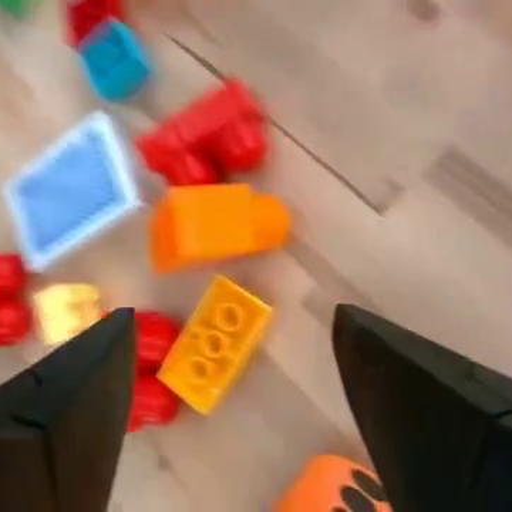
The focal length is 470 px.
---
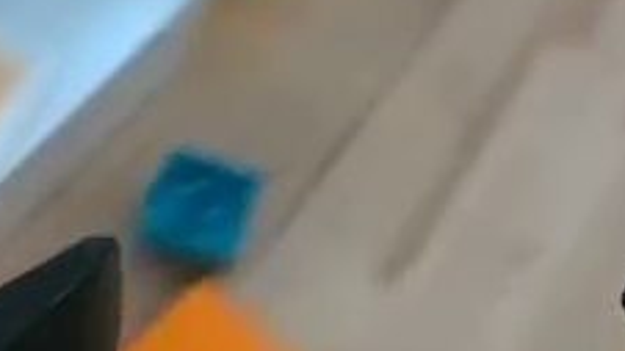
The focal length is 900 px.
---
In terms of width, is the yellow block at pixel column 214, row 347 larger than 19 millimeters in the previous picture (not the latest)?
Yes

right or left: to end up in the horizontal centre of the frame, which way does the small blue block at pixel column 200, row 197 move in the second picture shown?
Right

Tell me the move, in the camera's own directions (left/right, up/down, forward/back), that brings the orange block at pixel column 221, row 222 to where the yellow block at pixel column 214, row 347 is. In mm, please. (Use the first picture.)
Left 2 millimeters, down 61 millimeters and forward 24 millimeters

